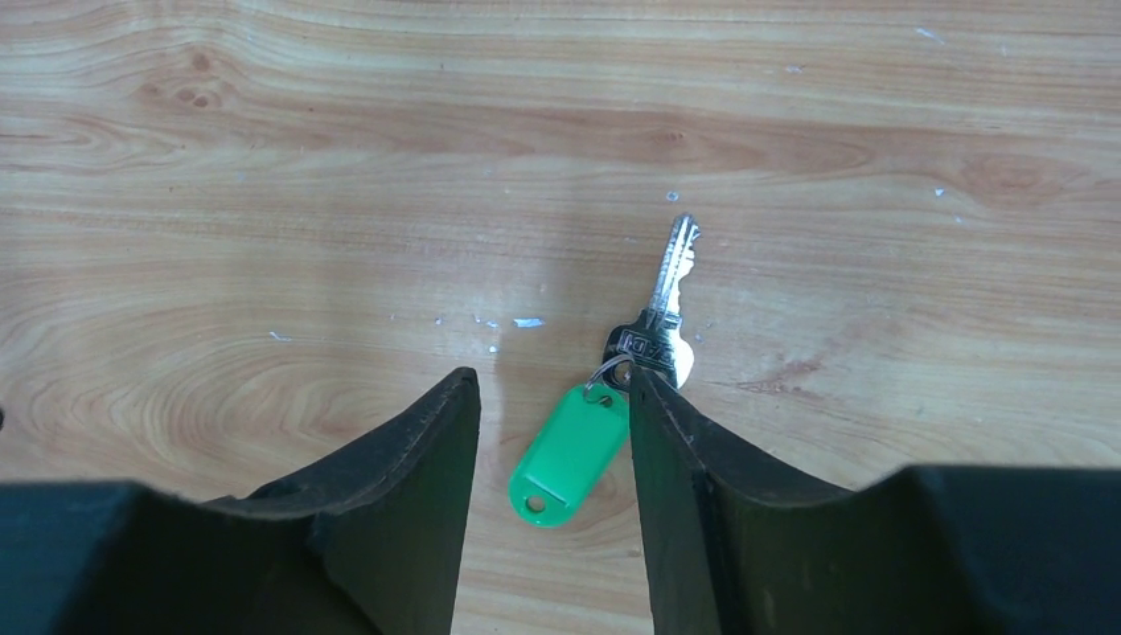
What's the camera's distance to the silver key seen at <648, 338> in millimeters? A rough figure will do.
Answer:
160
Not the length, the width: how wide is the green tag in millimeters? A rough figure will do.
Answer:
22
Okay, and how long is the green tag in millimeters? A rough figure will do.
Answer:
48
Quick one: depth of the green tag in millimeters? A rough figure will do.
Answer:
163
